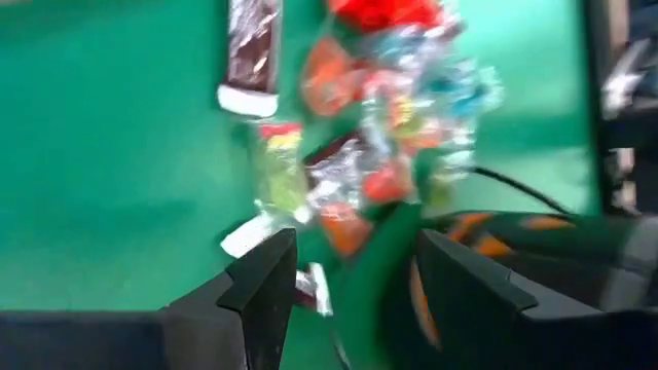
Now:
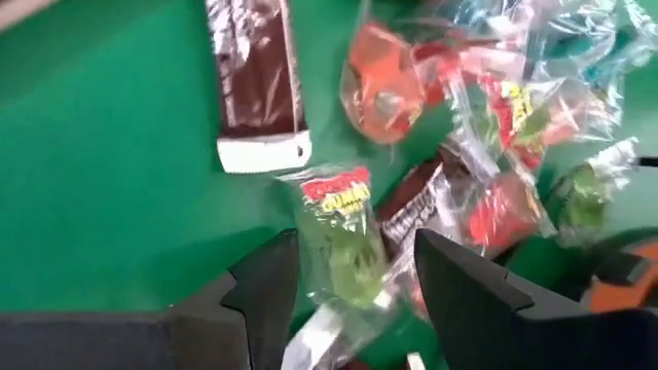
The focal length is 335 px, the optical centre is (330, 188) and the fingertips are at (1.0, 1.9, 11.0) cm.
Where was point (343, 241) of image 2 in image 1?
[280, 168]
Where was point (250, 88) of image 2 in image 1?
[248, 59]
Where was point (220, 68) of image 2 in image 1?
[232, 40]
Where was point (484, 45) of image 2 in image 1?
[394, 70]
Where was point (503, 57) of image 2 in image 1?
[403, 80]
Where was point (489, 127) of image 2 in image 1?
[388, 122]
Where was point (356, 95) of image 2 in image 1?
[310, 80]
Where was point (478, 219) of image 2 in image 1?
[372, 179]
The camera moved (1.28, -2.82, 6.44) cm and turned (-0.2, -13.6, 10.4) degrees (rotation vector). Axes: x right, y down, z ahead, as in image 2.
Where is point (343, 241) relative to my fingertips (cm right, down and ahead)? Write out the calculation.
In image 1: (280, 168)
Lens distortion: small
Corrected for the turn = (280, 168) rotated by (0.2, 13.6, -10.4) degrees = (357, 169)
Parallax in y = 169 - 241 = -72 px
Pixels from centre = 169 - 188 = -19 px
Depth = (focal length · move down - pixels from centre · move ahead) / parallax = (335 · (-2.82) - (-19) · 6.44) / (-72) = (-944.7 - (-122.36)) / (-72) = -822.34 / (-72) = 11.4 cm
Right of the camera = (x - centre x) · depth / focal length = (343 - 330) · 11.4 / 335 = 0.4 cm
Down from the camera = (y - centre y) · depth / focal length = (241 - 188) · 11.4 / 335 = 1.8 cm
From the fingertips = (right, down, depth) - fingertips = (0.4, 1.8, 11.4) - (1.0, 1.9, 11.0) = (-0.6, -0.1, 0.4) cm
Would closing now pinch that exact spot? yes
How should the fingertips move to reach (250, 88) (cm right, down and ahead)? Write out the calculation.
In image 1: (248, 59)
Lens distortion: small
Corrected for the turn = (248, 59) rotated by (0.2, 13.6, -10.4) degrees = (308, 72)
Parallax in x = 308 - 250 = 58 px
Pixels from centre = 308 - 330 = -22 px
Depth = (focal length · move right - pixels from centre · move ahead) / parallax = (335 · 1.28 - (-22) · 6.44) / 58 = (428.8 - (-141.68)) / 58 = 570.48 / 58 = 9.8 cm
Right of the camera = (x - centre x) · depth / focal length = (250 - 330) · 9.8 / 335 = -2.3 cm
Down from the camera = (y - centre y) · depth / focal length = (88 - 188) · 9.8 / 335 = -2.9 cm
From the fingertips = (right, down, depth) - fingertips = (-2.3, -2.9, 9.8) - (1.0, 1.9, 11.0) = (-3.3, -4.8, -1.2) cm
Would closing now pinch that exact spot? no
